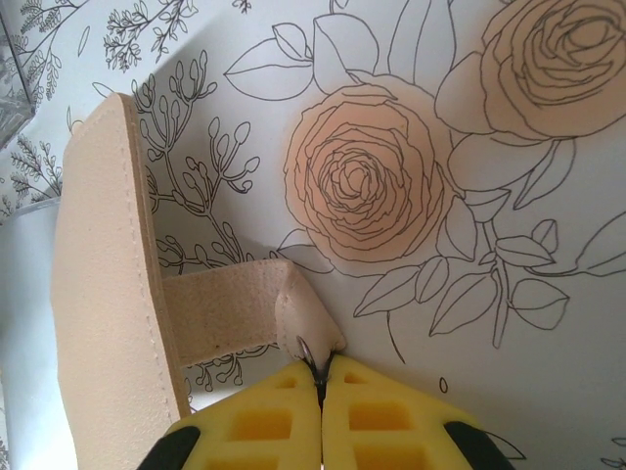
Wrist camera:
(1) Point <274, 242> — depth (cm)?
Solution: approximately 10 cm
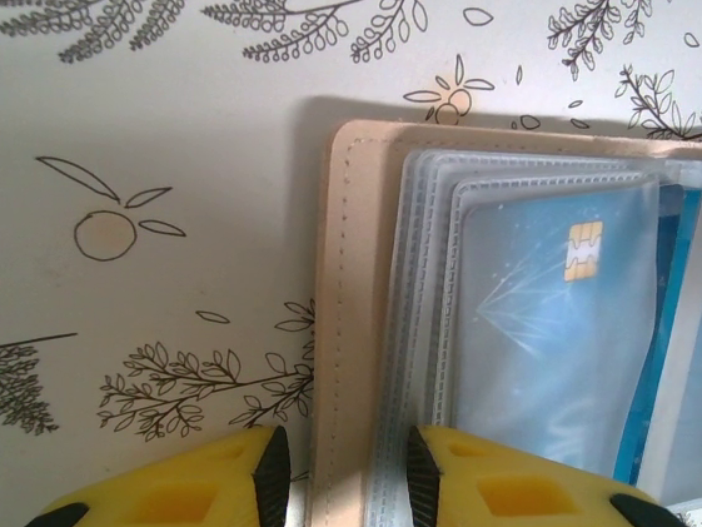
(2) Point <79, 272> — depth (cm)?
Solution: approximately 7 cm
